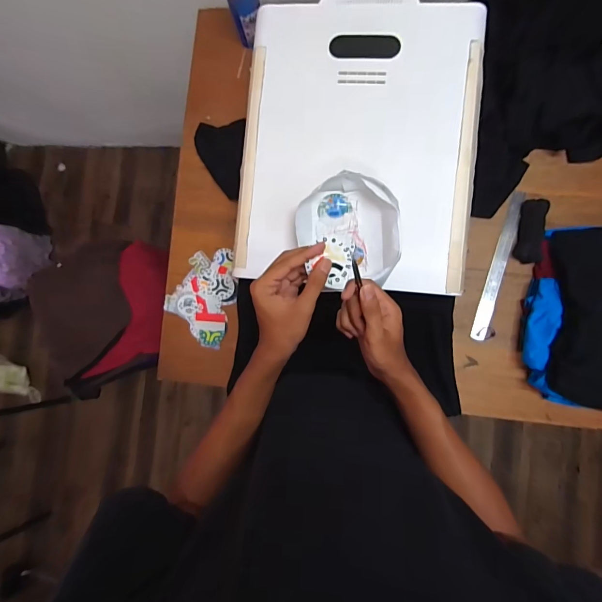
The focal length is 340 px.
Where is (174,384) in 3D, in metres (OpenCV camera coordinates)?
(-0.586, 0.389, 1.589)

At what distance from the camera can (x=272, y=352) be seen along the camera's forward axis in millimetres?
404

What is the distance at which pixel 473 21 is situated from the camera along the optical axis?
0.58 m

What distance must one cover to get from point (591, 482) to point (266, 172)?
1758mm

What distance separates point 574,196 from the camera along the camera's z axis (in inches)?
28.02

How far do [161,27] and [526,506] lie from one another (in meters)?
2.62

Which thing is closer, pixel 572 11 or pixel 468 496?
pixel 468 496

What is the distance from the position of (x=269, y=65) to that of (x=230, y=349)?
22.24 inches

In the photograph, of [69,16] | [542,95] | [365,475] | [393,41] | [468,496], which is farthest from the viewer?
[69,16]

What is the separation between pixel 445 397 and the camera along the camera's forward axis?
70.9 cm

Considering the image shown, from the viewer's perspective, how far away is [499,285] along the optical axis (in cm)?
71.8

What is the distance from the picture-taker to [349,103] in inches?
23.92

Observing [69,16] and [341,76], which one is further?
[69,16]

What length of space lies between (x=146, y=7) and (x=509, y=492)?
259.3cm

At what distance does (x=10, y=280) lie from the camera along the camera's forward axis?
1.70 metres

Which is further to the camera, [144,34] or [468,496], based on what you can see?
[144,34]

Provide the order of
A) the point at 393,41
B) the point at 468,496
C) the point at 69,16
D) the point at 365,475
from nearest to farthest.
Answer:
the point at 468,496 → the point at 365,475 → the point at 393,41 → the point at 69,16

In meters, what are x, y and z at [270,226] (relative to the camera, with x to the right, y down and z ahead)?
(-0.054, -0.133, 0.614)

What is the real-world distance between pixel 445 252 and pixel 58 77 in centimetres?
179.5

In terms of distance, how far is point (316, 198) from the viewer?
0.60 meters

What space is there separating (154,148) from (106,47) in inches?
16.58

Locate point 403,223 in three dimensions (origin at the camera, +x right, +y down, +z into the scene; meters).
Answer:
(0.179, -0.134, 0.597)

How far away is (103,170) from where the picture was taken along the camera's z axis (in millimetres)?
1692
